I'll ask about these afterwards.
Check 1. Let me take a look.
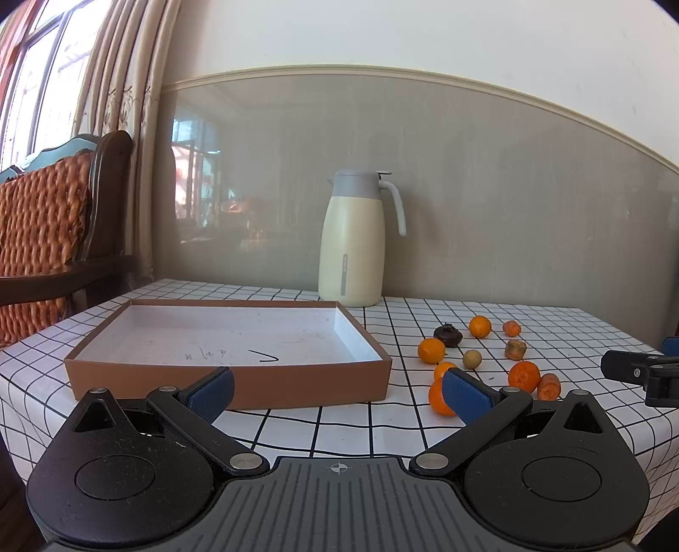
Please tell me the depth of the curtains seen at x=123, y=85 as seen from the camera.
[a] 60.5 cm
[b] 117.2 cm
a

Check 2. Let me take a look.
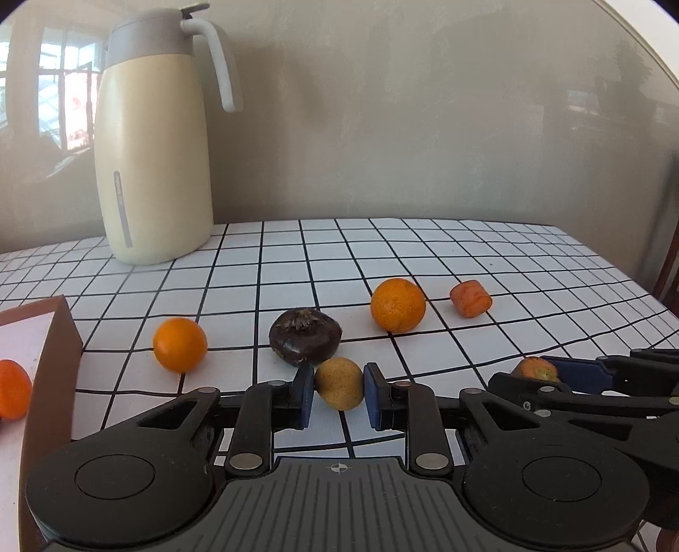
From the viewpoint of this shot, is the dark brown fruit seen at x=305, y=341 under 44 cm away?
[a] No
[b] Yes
b

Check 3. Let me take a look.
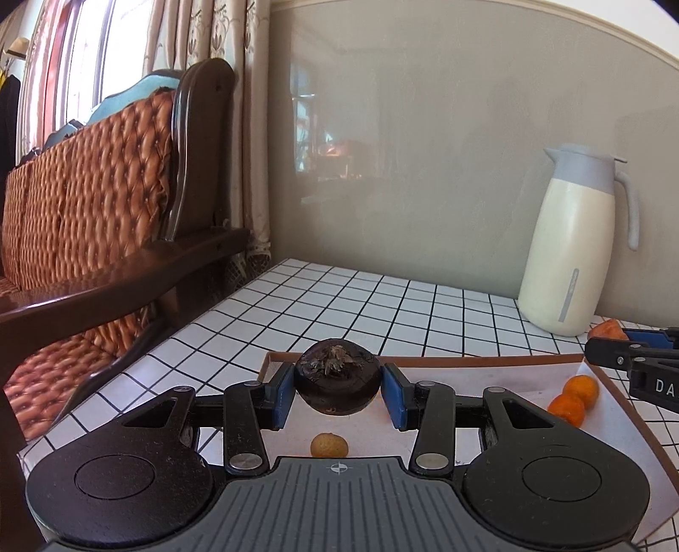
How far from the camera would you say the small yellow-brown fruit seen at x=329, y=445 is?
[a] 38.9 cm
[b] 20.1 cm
b

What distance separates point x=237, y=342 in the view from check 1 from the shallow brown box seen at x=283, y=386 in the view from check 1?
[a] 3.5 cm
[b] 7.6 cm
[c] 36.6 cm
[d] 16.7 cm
d

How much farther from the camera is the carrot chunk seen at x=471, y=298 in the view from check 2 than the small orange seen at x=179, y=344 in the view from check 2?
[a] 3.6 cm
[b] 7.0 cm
b

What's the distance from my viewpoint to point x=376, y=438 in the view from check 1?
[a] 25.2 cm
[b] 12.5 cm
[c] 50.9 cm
a

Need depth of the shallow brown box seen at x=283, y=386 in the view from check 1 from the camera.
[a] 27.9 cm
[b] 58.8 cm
a

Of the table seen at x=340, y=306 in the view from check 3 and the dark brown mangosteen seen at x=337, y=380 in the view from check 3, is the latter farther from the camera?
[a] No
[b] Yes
a

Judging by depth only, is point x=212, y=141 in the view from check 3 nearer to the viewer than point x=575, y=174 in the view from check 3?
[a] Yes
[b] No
b

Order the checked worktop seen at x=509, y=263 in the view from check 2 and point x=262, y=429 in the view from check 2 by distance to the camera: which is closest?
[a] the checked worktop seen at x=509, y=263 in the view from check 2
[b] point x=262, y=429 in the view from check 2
b

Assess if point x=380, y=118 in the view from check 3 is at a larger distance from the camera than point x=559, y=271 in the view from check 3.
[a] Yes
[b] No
a

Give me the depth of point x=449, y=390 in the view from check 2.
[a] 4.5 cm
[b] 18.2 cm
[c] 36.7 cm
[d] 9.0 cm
b

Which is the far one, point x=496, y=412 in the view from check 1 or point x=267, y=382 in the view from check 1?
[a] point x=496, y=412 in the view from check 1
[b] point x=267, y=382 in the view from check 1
b

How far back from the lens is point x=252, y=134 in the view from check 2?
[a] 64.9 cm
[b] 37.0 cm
b

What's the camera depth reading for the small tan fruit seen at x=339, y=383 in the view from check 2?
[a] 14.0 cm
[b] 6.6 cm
a

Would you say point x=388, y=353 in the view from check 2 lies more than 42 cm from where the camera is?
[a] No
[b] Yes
a

